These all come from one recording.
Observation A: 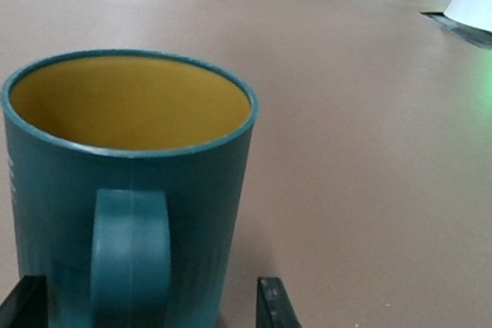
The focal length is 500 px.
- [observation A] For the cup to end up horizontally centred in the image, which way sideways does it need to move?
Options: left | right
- right
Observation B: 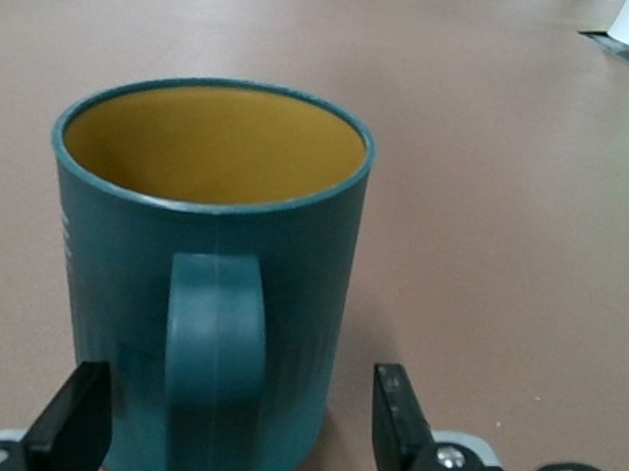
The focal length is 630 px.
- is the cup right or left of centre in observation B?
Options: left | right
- left
